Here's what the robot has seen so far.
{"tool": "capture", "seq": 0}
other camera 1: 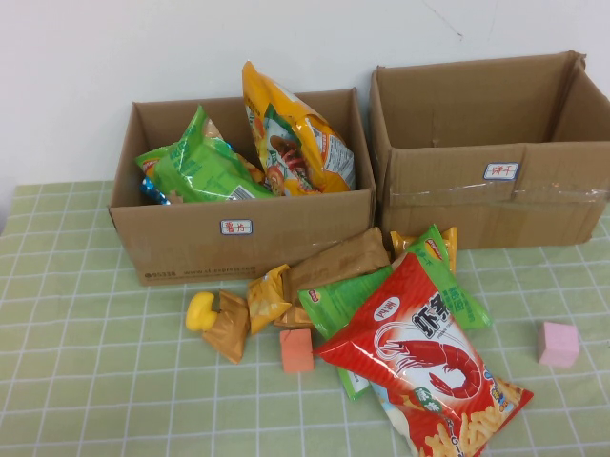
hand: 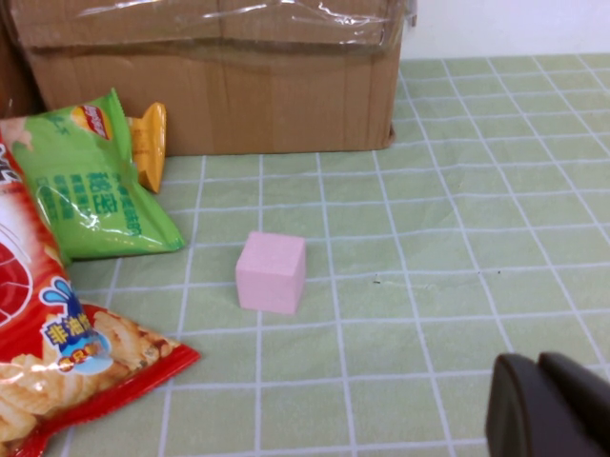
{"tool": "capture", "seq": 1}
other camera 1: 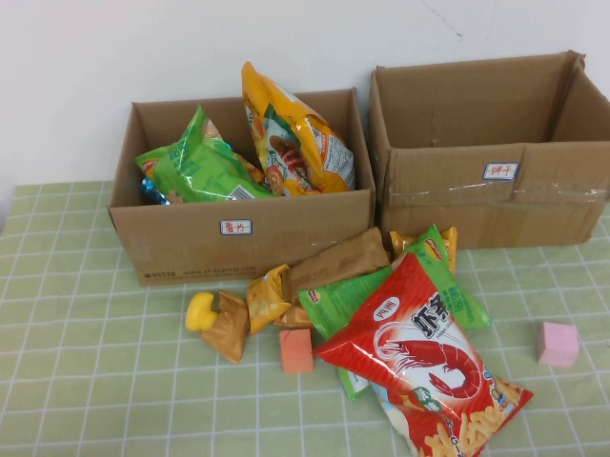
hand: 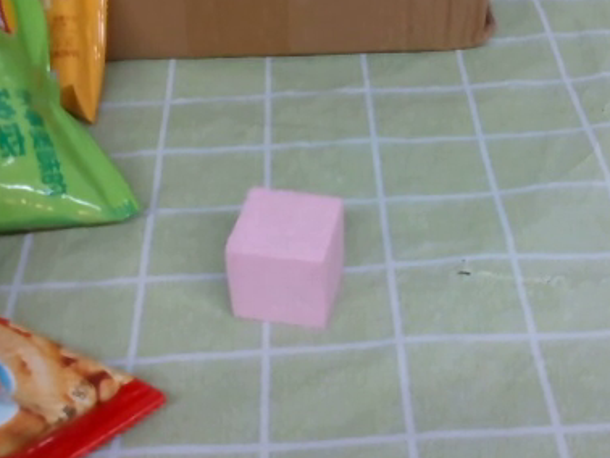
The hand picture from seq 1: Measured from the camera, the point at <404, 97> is 18.9 in away.
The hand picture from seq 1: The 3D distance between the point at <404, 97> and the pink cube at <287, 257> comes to 6.4 in.
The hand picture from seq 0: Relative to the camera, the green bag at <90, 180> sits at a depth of 15.1 in.
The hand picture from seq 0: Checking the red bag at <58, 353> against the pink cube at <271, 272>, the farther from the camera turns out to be the pink cube.
